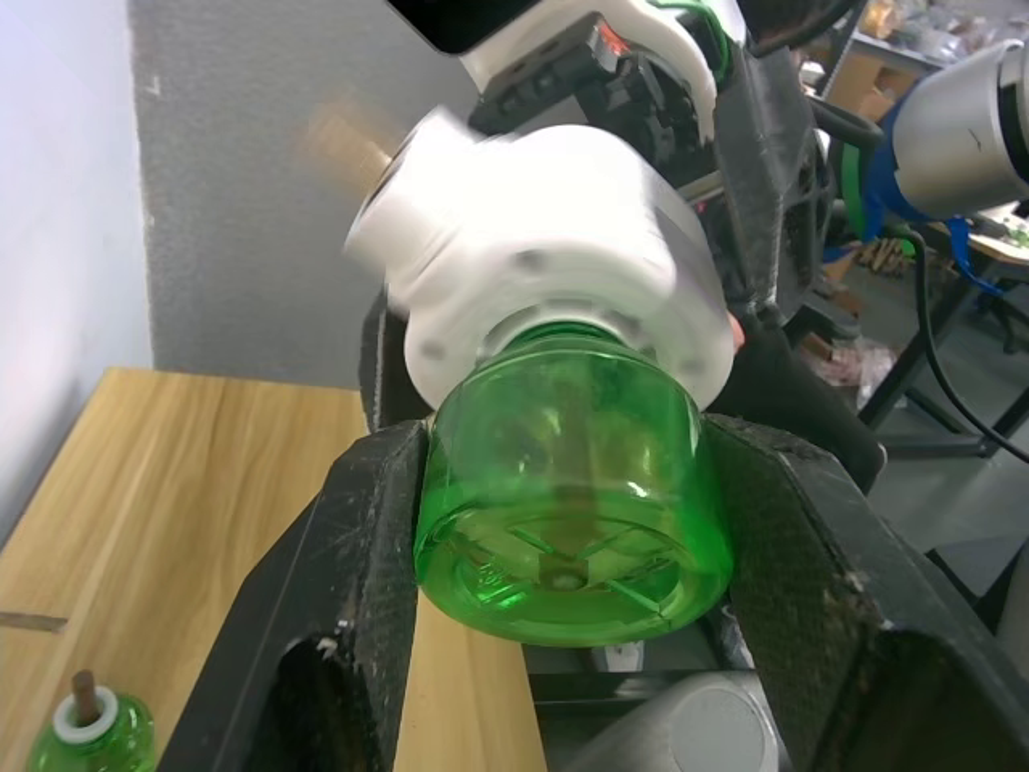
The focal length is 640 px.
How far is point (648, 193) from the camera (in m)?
0.108
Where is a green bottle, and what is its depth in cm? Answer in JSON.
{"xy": [563, 509], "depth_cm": 7.8}
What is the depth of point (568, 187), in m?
0.103
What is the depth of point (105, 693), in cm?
28.6
